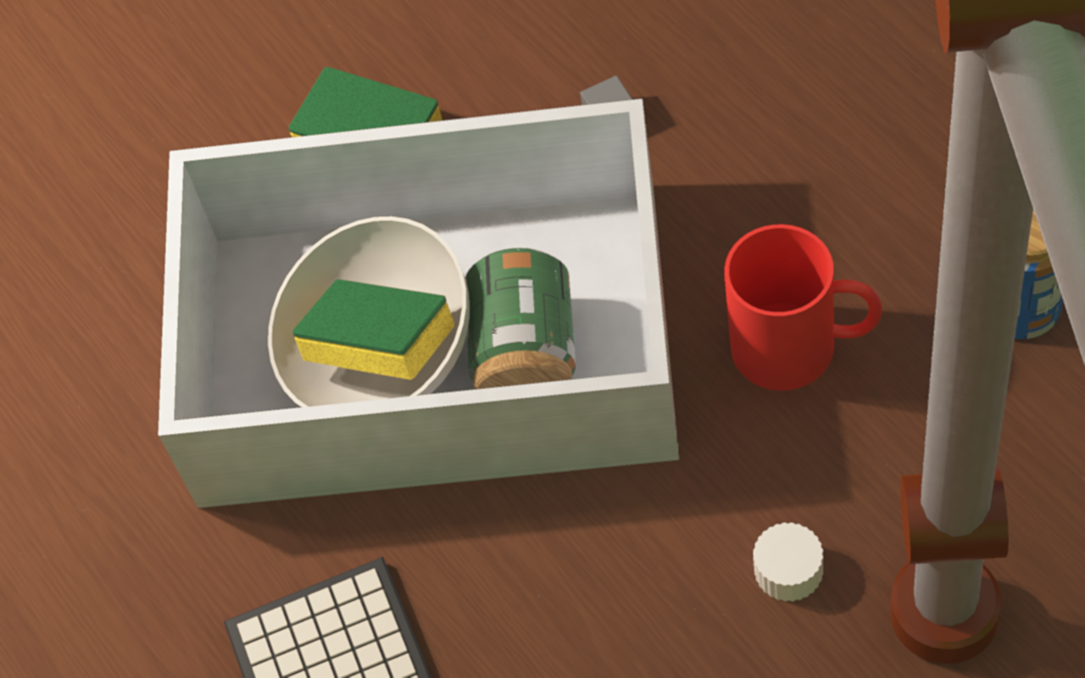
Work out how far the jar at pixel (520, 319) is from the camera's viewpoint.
1.74 m
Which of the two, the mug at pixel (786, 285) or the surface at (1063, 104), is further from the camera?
The mug at pixel (786, 285)
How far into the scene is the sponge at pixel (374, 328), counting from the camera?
1.76 m
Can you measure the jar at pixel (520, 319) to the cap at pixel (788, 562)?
0.28 m
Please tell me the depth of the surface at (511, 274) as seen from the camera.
1.76 m
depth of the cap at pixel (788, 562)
1.67 m
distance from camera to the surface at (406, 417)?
1.68 m
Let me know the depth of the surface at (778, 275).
1.78 m
